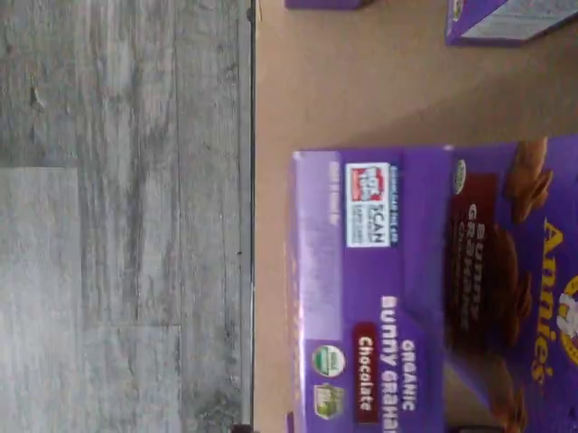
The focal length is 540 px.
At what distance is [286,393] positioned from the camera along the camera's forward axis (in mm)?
373

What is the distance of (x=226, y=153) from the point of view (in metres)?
0.42

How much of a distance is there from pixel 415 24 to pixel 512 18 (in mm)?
73

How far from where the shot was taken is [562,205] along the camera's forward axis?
0.21 m

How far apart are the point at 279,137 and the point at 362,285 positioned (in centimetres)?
21.4

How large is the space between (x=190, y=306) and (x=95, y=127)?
156 mm

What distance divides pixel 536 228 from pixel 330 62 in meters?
0.18

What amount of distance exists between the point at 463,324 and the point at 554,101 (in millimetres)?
164

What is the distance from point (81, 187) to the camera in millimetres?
421

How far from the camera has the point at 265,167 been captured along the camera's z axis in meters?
0.36

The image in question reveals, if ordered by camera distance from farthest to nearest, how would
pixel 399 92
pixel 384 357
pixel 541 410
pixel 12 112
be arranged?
1. pixel 12 112
2. pixel 399 92
3. pixel 541 410
4. pixel 384 357

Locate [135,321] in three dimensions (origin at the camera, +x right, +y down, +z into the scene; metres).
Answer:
(-0.128, 0.075, 0.433)

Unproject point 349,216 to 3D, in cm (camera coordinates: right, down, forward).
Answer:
(1.5, -0.3, 15.7)

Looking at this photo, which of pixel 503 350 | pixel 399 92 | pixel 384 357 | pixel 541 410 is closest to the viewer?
pixel 384 357

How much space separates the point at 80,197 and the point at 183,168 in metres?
0.08

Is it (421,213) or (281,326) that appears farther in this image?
(281,326)

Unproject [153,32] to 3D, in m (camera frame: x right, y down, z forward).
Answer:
(-0.108, -0.146, 0.413)

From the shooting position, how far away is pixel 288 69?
1.153 feet

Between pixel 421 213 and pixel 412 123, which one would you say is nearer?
pixel 421 213

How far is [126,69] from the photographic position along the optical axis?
1.359 ft

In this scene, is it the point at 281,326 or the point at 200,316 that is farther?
the point at 200,316

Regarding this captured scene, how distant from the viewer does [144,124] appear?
41.9 centimetres

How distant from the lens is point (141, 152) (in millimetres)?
421
